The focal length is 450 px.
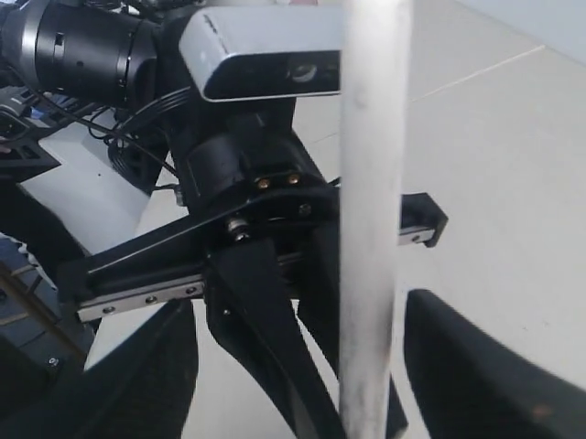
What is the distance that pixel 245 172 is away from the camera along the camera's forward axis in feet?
0.575

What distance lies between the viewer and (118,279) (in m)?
0.164

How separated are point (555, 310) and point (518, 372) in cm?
32.7

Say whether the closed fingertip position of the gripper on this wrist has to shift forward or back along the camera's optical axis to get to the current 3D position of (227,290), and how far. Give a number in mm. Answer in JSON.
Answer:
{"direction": "forward", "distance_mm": 36}

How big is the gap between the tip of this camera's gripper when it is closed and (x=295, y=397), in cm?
3.4

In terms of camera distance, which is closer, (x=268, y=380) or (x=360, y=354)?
(x=360, y=354)

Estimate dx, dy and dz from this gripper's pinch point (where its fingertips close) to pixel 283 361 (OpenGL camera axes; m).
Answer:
(-0.004, -0.017, -0.023)

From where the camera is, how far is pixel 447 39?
83.7 centimetres

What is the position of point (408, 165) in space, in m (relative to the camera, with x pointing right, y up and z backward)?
(0.152, 0.048, -0.584)

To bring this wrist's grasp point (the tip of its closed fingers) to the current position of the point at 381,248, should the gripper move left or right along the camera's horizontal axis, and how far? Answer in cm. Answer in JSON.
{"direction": "right", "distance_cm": 1.9}

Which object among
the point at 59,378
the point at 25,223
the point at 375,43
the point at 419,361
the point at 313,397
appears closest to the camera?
the point at 375,43

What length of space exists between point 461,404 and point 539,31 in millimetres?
768

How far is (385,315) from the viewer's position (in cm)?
11.0

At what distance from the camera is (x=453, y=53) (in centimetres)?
78.2

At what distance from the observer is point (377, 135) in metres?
0.089

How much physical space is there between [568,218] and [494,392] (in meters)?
0.411

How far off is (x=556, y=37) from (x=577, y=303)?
47.3cm

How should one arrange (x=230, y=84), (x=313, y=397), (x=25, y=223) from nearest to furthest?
(x=313, y=397)
(x=230, y=84)
(x=25, y=223)

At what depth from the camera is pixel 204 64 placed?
15.5 centimetres

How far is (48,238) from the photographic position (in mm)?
1325

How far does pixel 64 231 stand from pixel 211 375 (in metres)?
1.101

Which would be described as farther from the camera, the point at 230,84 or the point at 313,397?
the point at 230,84

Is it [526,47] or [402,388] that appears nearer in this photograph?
[402,388]

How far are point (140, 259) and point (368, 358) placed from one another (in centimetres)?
9.0

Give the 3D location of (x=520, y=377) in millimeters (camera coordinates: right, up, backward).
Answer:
(38, -29, -76)

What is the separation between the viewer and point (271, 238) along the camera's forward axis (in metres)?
0.172

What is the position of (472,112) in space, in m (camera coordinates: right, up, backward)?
(0.247, 0.124, -0.622)
